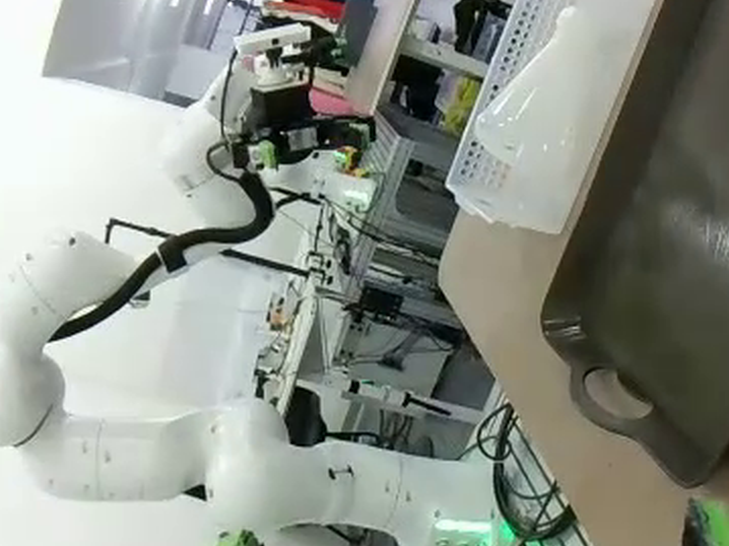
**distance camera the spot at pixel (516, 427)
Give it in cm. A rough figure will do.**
It's about 100cm away.

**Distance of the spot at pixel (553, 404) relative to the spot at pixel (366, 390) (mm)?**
About 2742mm, straight-line.

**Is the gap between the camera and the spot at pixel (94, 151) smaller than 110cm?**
nope

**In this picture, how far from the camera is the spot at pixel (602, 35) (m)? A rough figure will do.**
It's 0.64m away.

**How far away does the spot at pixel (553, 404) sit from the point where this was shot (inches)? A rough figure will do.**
Depth: 24in.

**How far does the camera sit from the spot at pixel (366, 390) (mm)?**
Roughly 3327mm.

